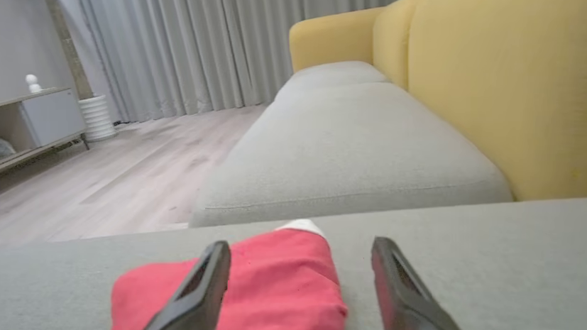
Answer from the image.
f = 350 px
What's the range from the camera to the spot at (123,158)? [metres] A rough figure will do. Tell me briefly.
Roughly 2.4 meters from the viewpoint.
the spot at (536,304) vs the spot at (248,64), which is further away
Answer in a sentence.
The farther one is the spot at (248,64).
How far does the spot at (80,11) lie from the point of view of this shot? [metres] A rough figure will do. Tell me briefly.
Estimated at 3.5 meters.
